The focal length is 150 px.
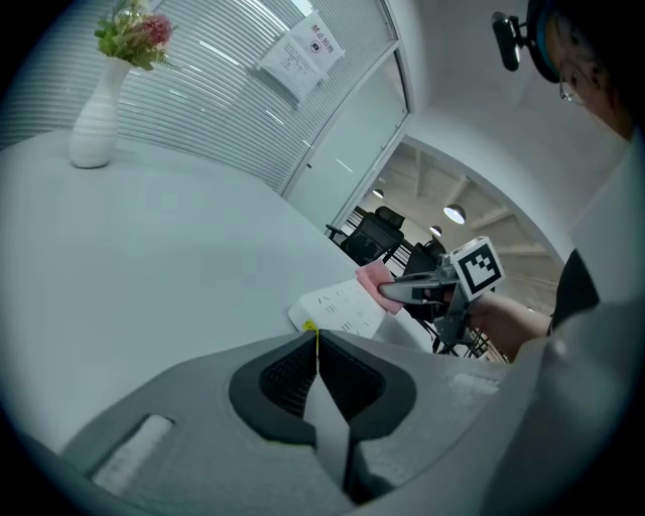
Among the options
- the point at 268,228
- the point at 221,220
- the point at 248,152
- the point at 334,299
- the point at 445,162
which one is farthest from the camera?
the point at 445,162

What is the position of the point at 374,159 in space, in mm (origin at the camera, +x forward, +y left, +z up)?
(1659, -667, 1201)

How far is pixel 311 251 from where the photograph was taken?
35.4 centimetres

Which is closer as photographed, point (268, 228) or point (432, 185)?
point (268, 228)

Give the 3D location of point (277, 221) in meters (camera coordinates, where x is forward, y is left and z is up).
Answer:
(0.391, 0.116, 0.092)

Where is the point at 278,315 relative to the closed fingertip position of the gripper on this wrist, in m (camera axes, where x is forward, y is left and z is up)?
(0.046, 0.054, -0.012)

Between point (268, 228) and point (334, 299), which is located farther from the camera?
point (268, 228)

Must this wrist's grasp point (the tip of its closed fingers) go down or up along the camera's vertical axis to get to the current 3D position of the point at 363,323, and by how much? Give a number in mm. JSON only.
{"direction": "down", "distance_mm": 33}

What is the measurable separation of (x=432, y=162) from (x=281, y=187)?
3880mm

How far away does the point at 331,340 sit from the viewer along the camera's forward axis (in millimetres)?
88

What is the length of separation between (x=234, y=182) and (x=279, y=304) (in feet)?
1.647

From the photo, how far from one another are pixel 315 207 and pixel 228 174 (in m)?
1.202

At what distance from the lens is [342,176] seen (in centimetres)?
157.4

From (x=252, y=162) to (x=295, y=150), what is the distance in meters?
0.319

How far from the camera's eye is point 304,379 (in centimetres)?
8.3

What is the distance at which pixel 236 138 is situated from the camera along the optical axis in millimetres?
592

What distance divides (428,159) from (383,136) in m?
2.433

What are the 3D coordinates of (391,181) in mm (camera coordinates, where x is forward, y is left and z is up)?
(3988, -2075, 2175)

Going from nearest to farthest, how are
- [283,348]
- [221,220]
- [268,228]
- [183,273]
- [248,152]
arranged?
1. [283,348]
2. [183,273]
3. [221,220]
4. [268,228]
5. [248,152]

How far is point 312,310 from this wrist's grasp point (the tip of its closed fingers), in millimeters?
46

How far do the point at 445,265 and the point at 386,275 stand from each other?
10.3 centimetres

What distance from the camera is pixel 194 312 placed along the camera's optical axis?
0.102 m

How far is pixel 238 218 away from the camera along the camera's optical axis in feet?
0.922

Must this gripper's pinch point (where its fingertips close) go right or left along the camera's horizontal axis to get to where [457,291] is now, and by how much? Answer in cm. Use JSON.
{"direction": "right", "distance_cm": 17.7}

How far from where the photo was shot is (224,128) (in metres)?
0.518

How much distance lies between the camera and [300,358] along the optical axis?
3.15 inches

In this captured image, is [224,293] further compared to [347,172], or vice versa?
[347,172]
